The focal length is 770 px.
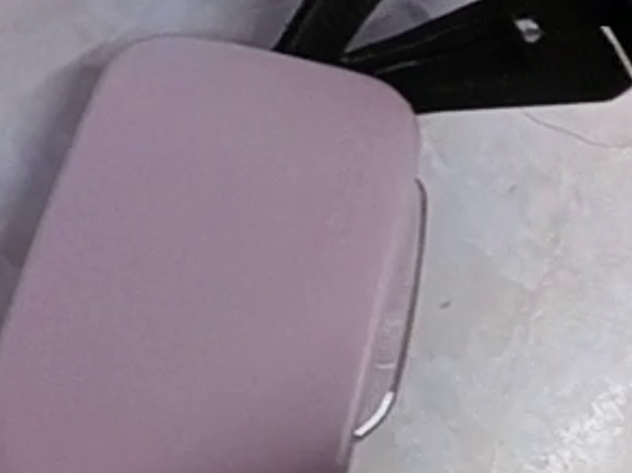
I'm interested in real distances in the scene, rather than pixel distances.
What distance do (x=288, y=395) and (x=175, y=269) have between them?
3.1 centimetres

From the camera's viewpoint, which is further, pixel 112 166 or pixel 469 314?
pixel 469 314

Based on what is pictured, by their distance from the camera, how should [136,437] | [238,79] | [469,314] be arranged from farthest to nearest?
[469,314]
[238,79]
[136,437]

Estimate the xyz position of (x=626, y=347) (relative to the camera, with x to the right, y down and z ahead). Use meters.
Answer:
(0.085, 0.032, 0.201)

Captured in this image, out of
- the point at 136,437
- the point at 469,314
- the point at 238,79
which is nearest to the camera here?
the point at 136,437

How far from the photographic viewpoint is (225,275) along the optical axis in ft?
0.459

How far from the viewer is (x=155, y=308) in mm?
138

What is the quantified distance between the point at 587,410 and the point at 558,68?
0.312ft

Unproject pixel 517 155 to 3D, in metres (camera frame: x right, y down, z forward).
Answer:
(0.057, -0.022, 0.210)

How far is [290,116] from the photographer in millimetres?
151

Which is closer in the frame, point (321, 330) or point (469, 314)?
point (321, 330)

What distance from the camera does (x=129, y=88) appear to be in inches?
6.09

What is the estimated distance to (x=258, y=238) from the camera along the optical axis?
142mm

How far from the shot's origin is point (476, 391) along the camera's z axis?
187mm

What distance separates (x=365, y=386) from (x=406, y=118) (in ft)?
0.176

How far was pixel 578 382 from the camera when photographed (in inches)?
7.65

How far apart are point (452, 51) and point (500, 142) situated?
0.190 ft

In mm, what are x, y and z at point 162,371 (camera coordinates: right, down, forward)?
(-27, 24, 134)

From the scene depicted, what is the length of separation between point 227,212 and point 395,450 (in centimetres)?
7.4

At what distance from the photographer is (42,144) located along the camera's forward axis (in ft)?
0.584

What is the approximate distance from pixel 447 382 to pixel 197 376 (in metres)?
0.075

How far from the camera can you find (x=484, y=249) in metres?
0.199

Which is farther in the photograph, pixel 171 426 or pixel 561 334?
pixel 561 334
